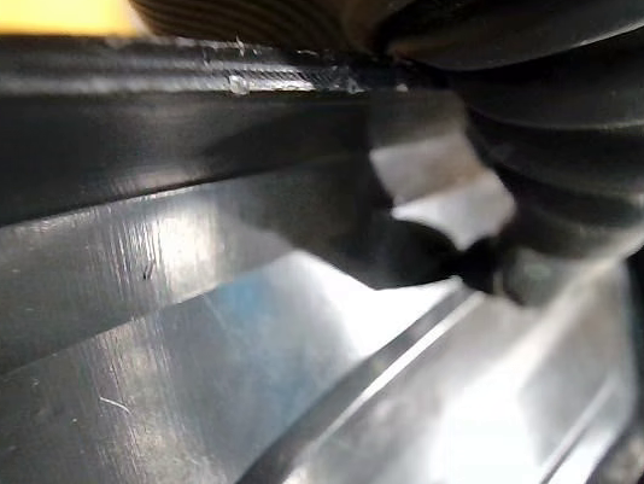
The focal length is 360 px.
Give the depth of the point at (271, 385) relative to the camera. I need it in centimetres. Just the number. 7.8
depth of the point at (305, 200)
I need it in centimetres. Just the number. 7.7
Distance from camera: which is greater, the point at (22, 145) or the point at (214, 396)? point at (214, 396)
